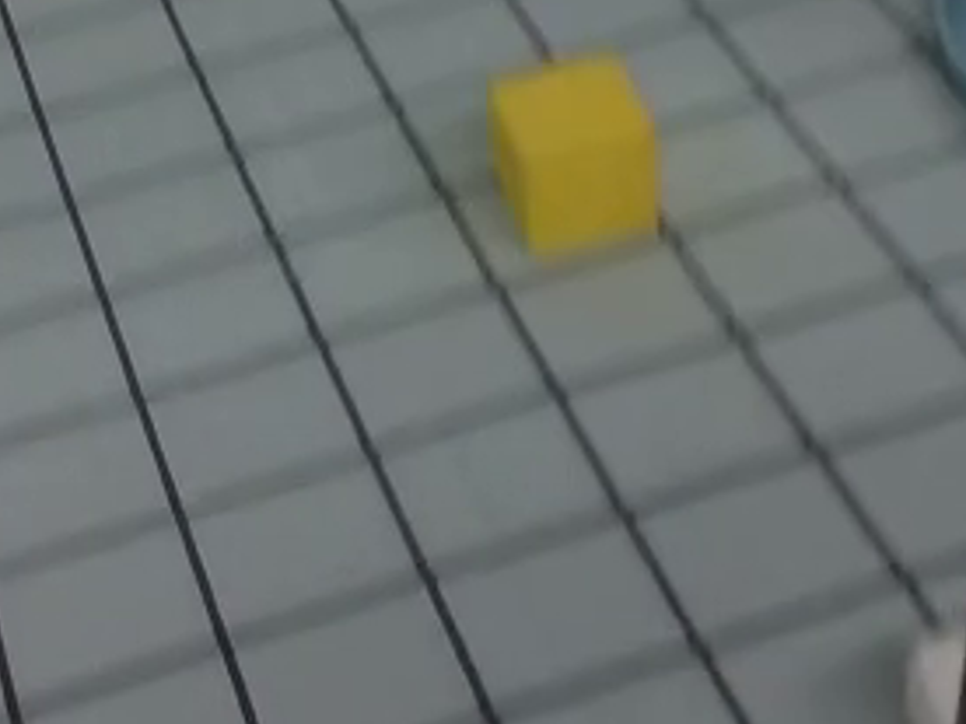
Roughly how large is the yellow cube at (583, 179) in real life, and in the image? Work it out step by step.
Physical span ≈ 5.3 cm
Edge pixels: (554, 63), (599, 243)
Span in pixels = √((599 − 554)² + (243 − 63)²) = 186 px
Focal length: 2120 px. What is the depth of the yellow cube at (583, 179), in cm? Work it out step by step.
Depth = focal length × physical span ÷ span in pixels = 2120 × 5.3 ÷ 186 = 60.4 cm
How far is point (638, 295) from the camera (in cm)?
59.0
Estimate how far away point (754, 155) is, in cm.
62.7
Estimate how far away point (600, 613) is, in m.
0.510
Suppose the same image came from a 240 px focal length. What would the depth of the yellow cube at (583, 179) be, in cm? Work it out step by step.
Depth = focal length × physical span ÷ span in pixels = 240 × 5.3 ÷ 186 = 6.8 cm
